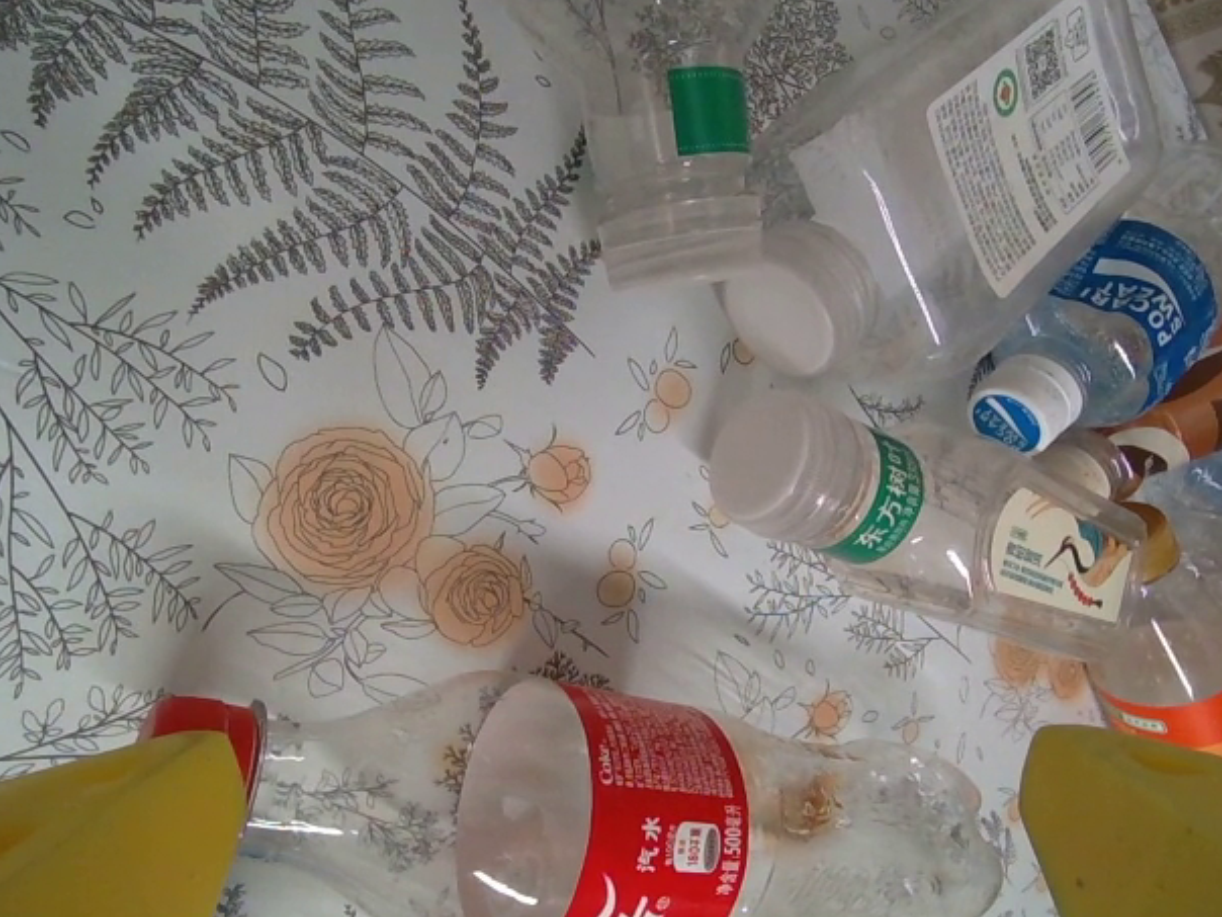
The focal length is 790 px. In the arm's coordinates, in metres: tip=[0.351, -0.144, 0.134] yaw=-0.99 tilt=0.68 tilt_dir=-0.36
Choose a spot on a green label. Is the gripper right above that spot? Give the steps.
Green label: at (711, 106)
Going straight down, the gripper lands at: (363, 591)
Gap right in the image ~ 0.069 m
Gap up in the image ~ 0.112 m
Image right, in the arm's axes = (cos(yaw), sin(yaw)) = (cos(-0.99), sin(-0.99)) = (0.549, -0.836)
Image up, in the arm's axes = (-sin(yaw), cos(yaw)) = (0.836, 0.549)
Move = gap right * image right + gap up * image up = 0.069 * (0.549, -0.836) + 0.112 * (0.836, 0.549) = (0.132, 0.004) m
Target = tip + move = (0.351, -0.144) + (0.132, 0.004) = (0.483, -0.140) m
Distance to move = sqrt(0.132**2 + 0.004**2) = 0.132 m
Lined up (within 0.02 m)? 0.132 >= 0.02, so no
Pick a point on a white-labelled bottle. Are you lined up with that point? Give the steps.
White-labelled bottle: at (929, 521)
Going straight down, the gripper lands at: (363, 591)
Gap right in the image ~ 0.144 m
Gap up in the image ~ 0.011 m
Image right, in the arm's axes = (cos(yaw), sin(yaw)) = (cos(-0.99), sin(-0.99)) = (0.549, -0.836)
Image up, in the arm's axes = (-sin(yaw), cos(yaw)) = (0.836, 0.549)
Move = gap right * image right + gap up * image up = 0.144 * (0.549, -0.836) + 0.011 * (0.836, 0.549) = (0.088, -0.114) m
Target = tip + move = (0.351, -0.144) + (0.088, -0.114) = (0.439, -0.258) m
Distance to move = sqrt(0.088**2 + (-0.114)**2) = 0.144 m
Lined up (within 0.02 m)? 0.144 >= 0.02, so no
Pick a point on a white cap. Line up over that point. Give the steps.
White cap: at (1028, 399)
Going straight down, the gripper lands at: (363, 591)
Gap right in the image ~ 0.207 m
Gap up in the image ~ 0.045 m
Image right, in the arm's axes = (cos(yaw), sin(yaw)) = (cos(-0.99), sin(-0.99)) = (0.549, -0.836)
Image up, in the arm's axes = (-sin(yaw), cos(yaw)) = (0.836, 0.549)
Move = gap right * image right + gap up * image up = 0.207 * (0.549, -0.836) + 0.045 * (0.836, 0.549) = (0.151, -0.148) m
Target = tip + move = (0.351, -0.144) + (0.151, -0.148) = (0.502, -0.292) m
Distance to move = sqrt(0.151**2 + (-0.148)**2) = 0.211 m
Lined up before the move (within 0.02 m)? 0.211 >= 0.02, so no
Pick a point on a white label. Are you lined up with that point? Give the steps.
White label: at (1024, 130)
Going straight down, the gripper lands at: (363, 591)
Gap right in the image ~ 0.184 m
Gap up in the image ~ 0.125 m
Image right, in the arm's axes = (cos(yaw), sin(yaw)) = (cos(-0.99), sin(-0.99)) = (0.549, -0.836)
Image up, in the arm's axes = (-sin(yaw), cos(yaw)) = (0.836, 0.549)
Move = gap right * image right + gap up * image up = 0.184 * (0.549, -0.836) + 0.125 * (0.836, 0.549) = (0.206, -0.085) m
Target = tip + move = (0.351, -0.144) + (0.206, -0.085) = (0.557, -0.229) m
Distance to move = sqrt(0.206**2 + (-0.085)**2) = 0.223 m
Lined up (within 0.02 m)? 0.223 >= 0.02, so no
